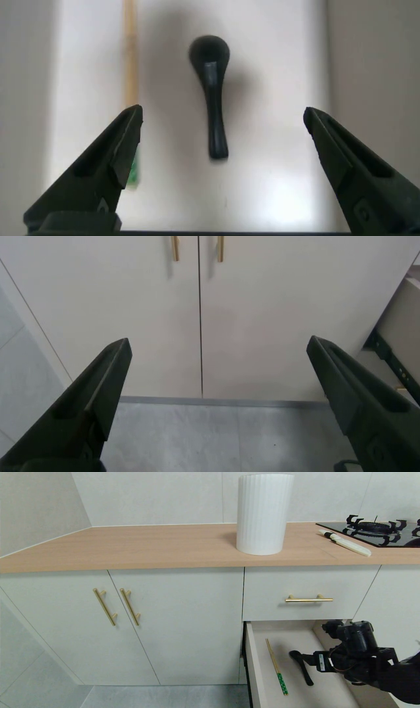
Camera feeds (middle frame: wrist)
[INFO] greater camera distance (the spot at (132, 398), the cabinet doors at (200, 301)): The spot at (132, 398)
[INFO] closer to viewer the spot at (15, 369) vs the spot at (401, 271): The spot at (401, 271)
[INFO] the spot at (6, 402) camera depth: 53.4 cm
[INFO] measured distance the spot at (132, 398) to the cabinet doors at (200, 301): 51.8 cm
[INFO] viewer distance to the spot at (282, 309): 55.0 cm
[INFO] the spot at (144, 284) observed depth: 50.9 cm
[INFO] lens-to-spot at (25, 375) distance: 58.8 cm
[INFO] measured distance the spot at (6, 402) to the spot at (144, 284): 42.9 cm
